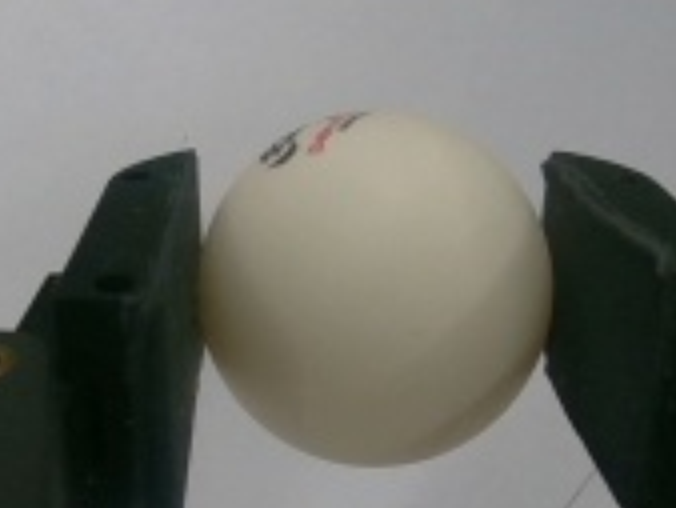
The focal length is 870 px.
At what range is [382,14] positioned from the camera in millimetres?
316

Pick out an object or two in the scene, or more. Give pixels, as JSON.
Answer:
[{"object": "white ping-pong ball", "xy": [378, 286]}]

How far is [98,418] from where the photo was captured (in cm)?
8.1

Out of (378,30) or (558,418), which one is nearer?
(558,418)

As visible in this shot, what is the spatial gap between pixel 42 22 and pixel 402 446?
0.24 meters

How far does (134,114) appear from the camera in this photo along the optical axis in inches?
10.69

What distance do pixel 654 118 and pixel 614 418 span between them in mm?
228

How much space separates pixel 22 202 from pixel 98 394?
18.1 centimetres

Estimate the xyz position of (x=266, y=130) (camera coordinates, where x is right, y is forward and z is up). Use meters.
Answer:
(-0.023, 0.274, 0.038)

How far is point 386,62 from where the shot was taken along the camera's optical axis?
0.30 meters

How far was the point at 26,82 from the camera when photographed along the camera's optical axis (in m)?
0.28

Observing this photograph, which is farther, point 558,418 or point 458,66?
point 458,66

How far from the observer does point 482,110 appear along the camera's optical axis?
29.0 cm

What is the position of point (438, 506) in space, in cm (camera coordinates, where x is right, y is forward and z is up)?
(2.4, 20.4, -6.0)

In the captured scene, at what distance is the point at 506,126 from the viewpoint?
28.7 cm

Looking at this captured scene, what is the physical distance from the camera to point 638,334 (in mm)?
88

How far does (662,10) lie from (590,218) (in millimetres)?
270

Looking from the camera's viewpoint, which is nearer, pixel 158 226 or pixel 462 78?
pixel 158 226
